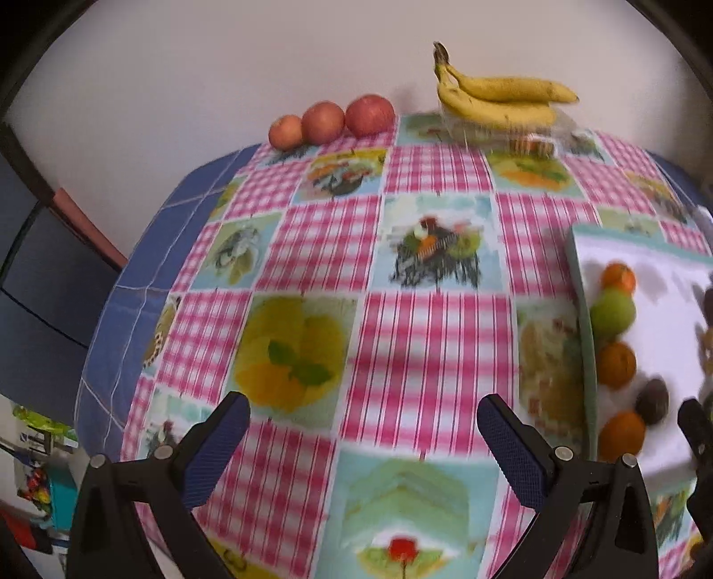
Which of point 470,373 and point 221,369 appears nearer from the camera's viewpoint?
point 470,373

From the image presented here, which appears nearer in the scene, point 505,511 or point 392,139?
point 505,511

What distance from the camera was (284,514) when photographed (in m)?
0.164

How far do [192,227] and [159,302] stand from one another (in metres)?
0.151

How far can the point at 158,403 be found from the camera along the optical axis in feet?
0.807

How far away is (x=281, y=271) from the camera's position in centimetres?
28.1

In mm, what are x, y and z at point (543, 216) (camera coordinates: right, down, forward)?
(188, -100, 224)

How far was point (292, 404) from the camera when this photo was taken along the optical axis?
0.209 m

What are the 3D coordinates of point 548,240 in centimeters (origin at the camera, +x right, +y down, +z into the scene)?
(18.3, -7.1, 21.5)

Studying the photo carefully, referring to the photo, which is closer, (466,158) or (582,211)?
(582,211)

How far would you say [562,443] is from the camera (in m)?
0.140

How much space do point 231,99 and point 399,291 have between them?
1.858ft

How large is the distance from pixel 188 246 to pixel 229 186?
13.7cm

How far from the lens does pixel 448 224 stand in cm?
25.1

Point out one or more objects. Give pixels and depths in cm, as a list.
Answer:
- tray [588,312]: 14.7 cm

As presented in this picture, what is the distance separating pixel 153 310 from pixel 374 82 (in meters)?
0.526

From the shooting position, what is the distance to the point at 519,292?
20.2cm

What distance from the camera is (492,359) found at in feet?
0.609
